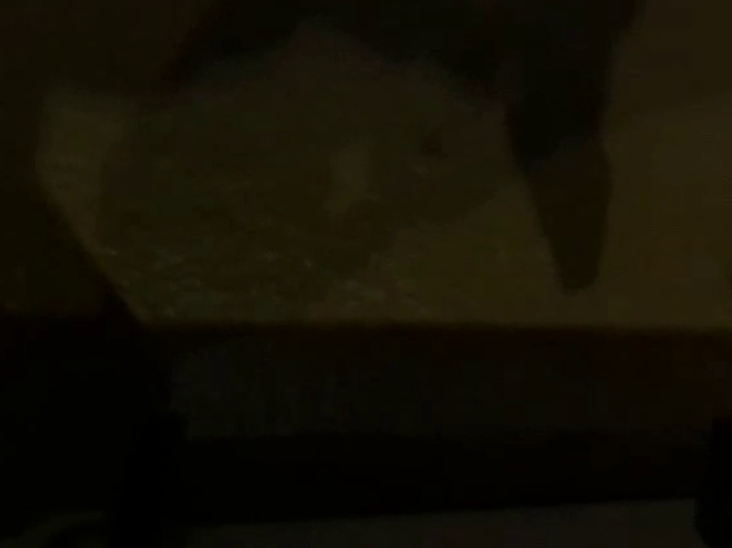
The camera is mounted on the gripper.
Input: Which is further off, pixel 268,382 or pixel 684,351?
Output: Pixel 684,351
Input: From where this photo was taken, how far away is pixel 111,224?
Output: Around 14.3cm
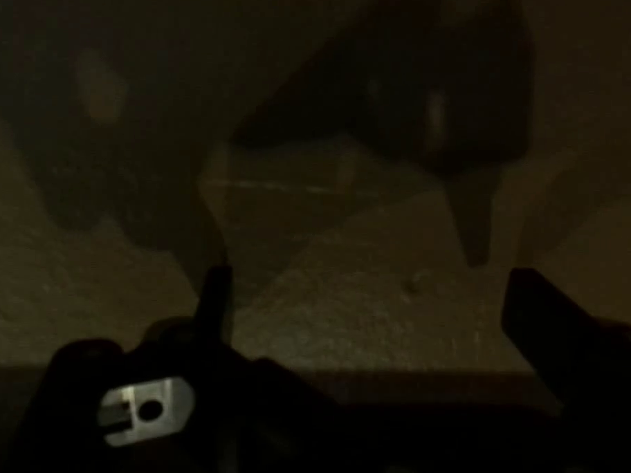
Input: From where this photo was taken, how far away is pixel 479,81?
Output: Around 16.1cm
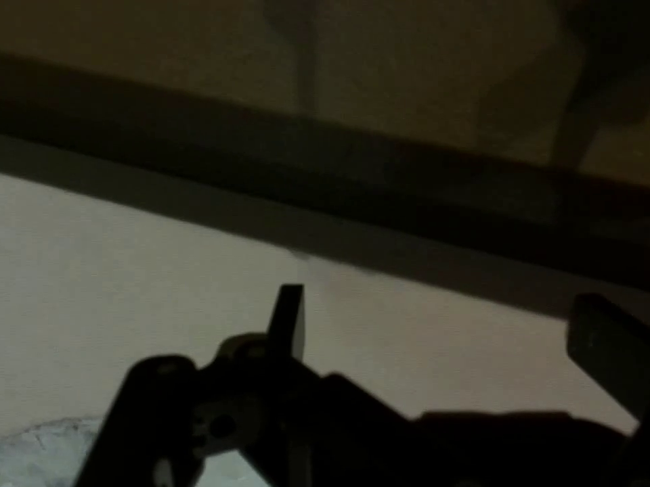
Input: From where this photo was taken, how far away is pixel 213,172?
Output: Around 21.3cm
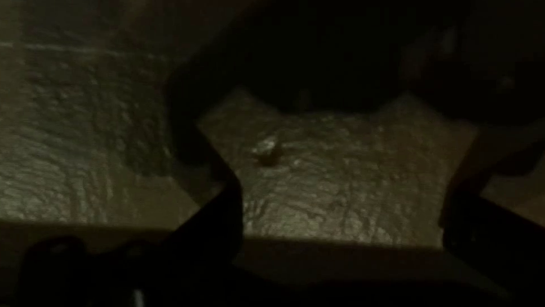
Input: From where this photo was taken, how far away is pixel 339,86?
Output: Around 11.9cm
